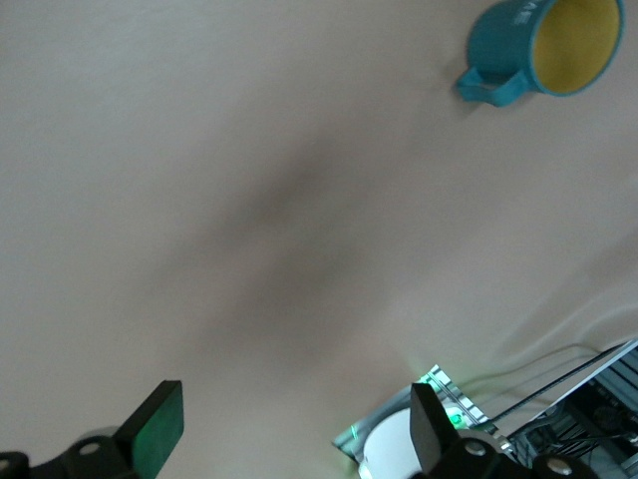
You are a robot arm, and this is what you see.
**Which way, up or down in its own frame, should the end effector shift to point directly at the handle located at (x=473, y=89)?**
up

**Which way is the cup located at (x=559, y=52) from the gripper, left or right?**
right

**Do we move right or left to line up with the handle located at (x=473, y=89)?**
right

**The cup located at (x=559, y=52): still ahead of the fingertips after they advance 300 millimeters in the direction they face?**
no

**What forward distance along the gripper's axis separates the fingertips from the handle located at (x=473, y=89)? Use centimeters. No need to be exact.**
20 centimeters

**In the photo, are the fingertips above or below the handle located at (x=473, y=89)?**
below

